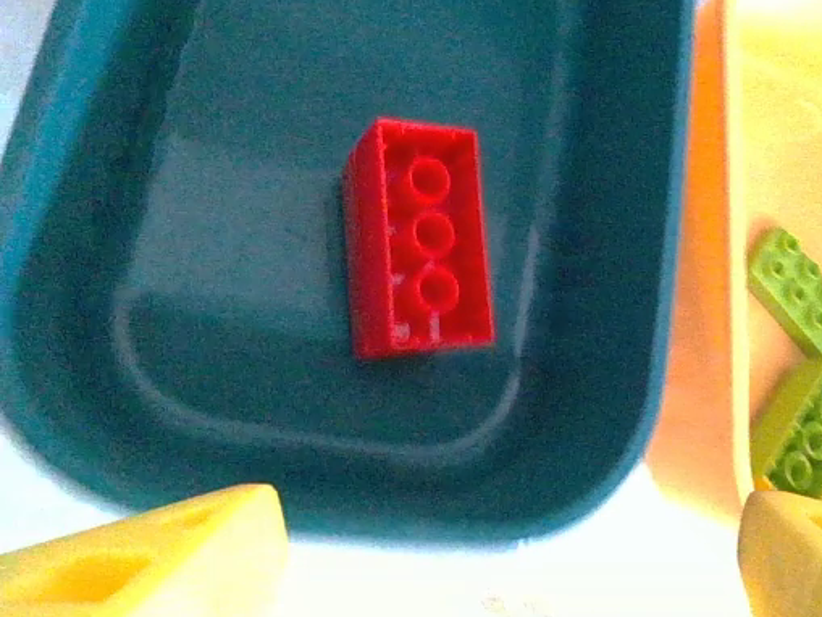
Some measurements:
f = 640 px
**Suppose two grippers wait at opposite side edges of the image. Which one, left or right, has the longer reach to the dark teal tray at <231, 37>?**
right

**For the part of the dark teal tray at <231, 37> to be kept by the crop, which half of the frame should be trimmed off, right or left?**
right

